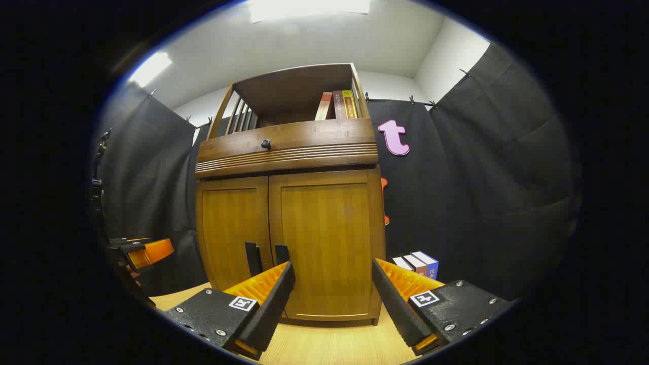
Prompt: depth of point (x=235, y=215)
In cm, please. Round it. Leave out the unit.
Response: 40

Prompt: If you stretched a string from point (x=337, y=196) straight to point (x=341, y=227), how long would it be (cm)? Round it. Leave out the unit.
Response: 9

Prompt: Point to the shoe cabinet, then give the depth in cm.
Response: (x=289, y=223), 39 centimetres

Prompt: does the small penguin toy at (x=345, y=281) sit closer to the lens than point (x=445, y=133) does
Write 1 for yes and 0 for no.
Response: not in view

